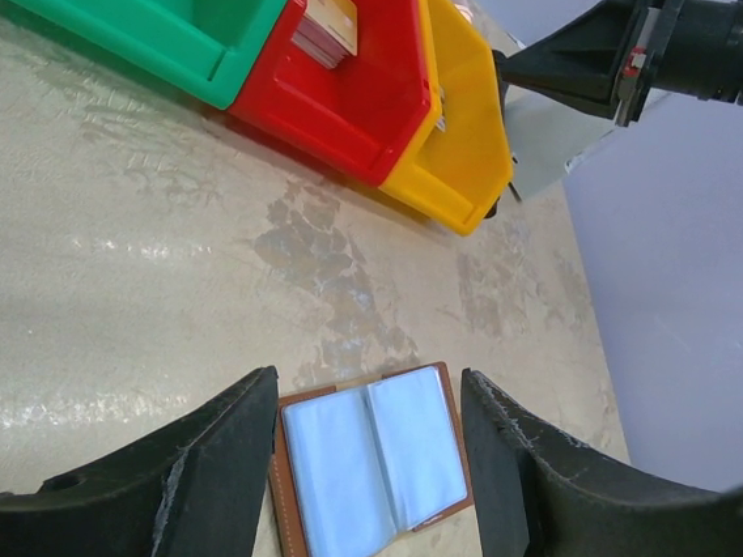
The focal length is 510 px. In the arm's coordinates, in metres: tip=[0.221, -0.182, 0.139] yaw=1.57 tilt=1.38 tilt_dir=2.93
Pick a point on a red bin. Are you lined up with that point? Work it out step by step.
Red bin: pixel (351, 134)
Going straight down, the gripper lands at: (155, 433)
Gap right in the picture ≈ 0.064 m
Gap up in the picture ≈ 0.189 m
Picture right, in the arm's axes = (cos(yaw), sin(yaw)) = (cos(1.57), sin(1.57)) = (0.001, 1.000)
Picture up, in the arm's axes = (-sin(yaw), cos(yaw)) = (-1.000, 0.001)
Move = gap right × picture right + gap up × picture up = 0.064 × (0.001, 1.000) + 0.189 × (-1.000, 0.001) = (-0.189, 0.064) m
Goal = tip + move = (0.221, -0.182) + (-0.189, 0.064) = (0.032, -0.118) m
Length of the move = √((-0.189)² + 0.064²) = 0.200 m
Lined up (within 0.02 m)? 0.200 ≥ 0.02, so no
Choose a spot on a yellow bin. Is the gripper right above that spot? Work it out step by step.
Yellow bin: pixel (453, 173)
Going straight down, the gripper lands at: (155, 433)
Gap right in the picture ≈ 0.208 m
Gap up in the picture ≈ 0.256 m
Picture right, in the arm's axes = (cos(yaw), sin(yaw)) = (cos(1.57), sin(1.57)) = (0.001, 1.000)
Picture up, in the arm's axes = (-sin(yaw), cos(yaw)) = (-1.000, 0.001)
Move = gap right × picture right + gap up × picture up = 0.208 × (0.001, 1.000) + 0.256 × (-1.000, 0.001) = (-0.256, 0.208) m
Goal = tip + move = (0.221, -0.182) + (-0.256, 0.208) = (-0.035, 0.026) m
Length of the move = √((-0.256)² + 0.208²) = 0.330 m
Lined up (within 0.02 m)? 0.330 ≥ 0.02, so no
